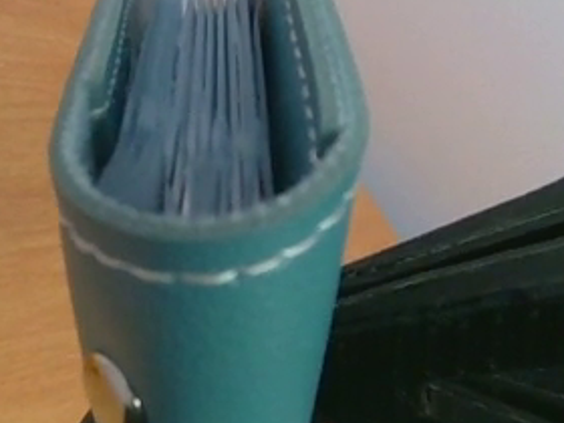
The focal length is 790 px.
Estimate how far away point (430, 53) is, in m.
0.828
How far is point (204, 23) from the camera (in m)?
0.071
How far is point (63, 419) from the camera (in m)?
0.427
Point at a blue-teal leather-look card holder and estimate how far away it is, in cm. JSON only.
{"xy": [210, 133], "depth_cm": 5.9}
